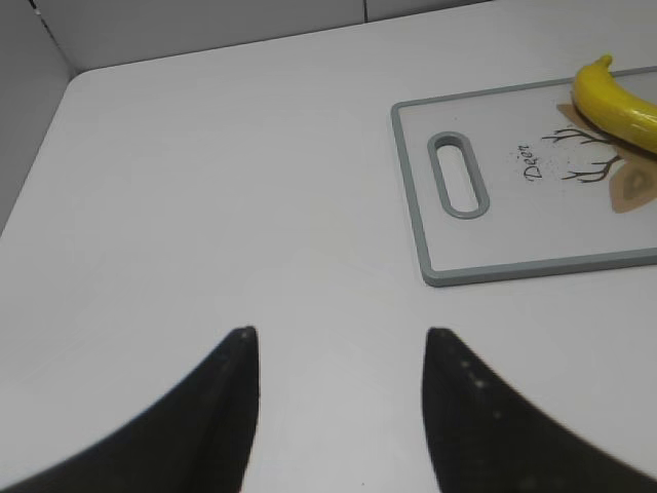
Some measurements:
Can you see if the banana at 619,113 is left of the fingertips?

no

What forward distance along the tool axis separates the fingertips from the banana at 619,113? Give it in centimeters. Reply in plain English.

The approach-axis offset between the TCP and the banana at 619,113 is 33.6 centimeters.

